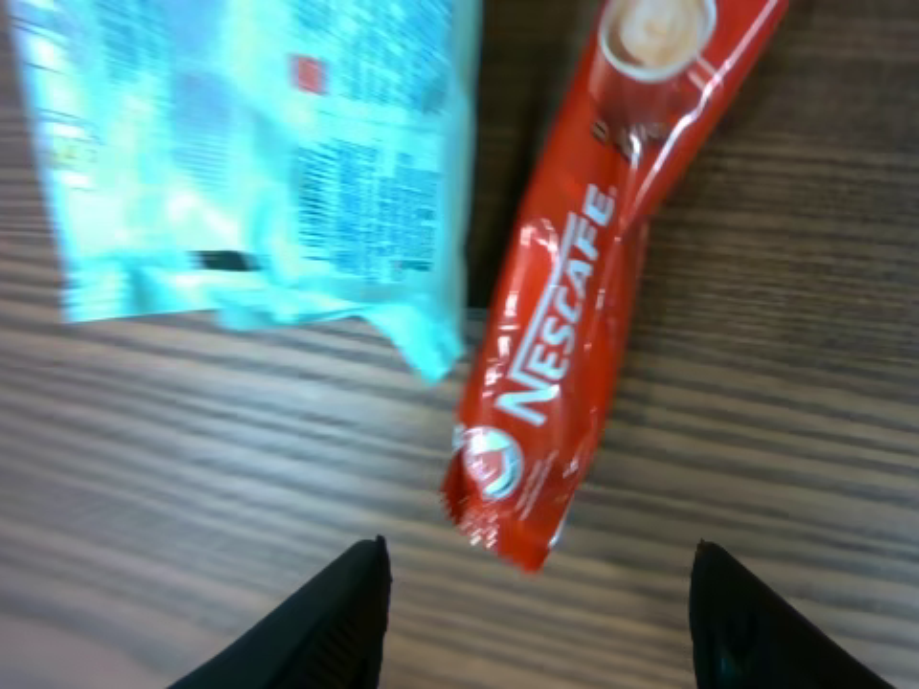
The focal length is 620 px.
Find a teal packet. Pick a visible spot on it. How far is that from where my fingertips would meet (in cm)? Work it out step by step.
Where the fingertips would meet: at (536, 571), depth ≈ 9.5 cm
Teal packet: at (251, 125), depth ≈ 9.9 cm
Ahead = object depth − fingertip depth = 9.9 − 9.5 = 0.4 cm
Right of the fingertips ≈ -4.6 cm
Down from the fingertips ≈ -7.0 cm
Total distance = √(ahead² + right² + down²) = √(0.4² + (-4.6)² + (-7.0)²) = 8.4 cm
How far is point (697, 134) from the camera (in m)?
0.098
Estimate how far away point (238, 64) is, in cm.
9.4
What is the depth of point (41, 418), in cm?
16.8
